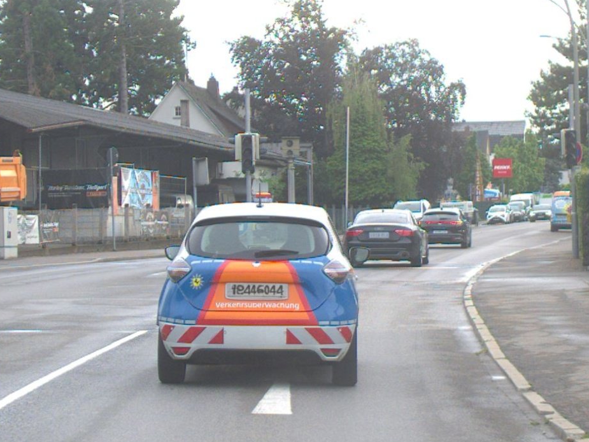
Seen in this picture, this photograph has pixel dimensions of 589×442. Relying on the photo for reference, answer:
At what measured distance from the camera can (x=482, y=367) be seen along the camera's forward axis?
65.3 ft

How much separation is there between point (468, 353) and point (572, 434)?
7.02 metres

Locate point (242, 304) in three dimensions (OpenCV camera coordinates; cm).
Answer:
(-42, 67, 1760)

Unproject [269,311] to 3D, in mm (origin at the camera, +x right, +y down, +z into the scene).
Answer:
(-207, 719, 17548)

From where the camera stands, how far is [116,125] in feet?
254

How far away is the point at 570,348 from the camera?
21.6 m

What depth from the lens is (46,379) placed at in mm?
17906

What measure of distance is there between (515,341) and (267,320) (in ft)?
19.9

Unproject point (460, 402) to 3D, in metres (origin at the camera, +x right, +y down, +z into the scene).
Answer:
(1.25, 1.36, 16.53)

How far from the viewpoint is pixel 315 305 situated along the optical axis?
17609 millimetres

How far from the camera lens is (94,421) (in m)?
14.7

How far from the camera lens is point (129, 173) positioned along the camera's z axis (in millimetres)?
73694

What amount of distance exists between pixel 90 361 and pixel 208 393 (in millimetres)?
3221

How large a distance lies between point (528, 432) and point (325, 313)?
3443 mm

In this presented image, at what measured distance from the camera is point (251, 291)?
693 inches

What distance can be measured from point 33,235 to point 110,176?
49.9 feet

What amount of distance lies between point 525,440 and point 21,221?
44569mm

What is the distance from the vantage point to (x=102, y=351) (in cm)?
2136
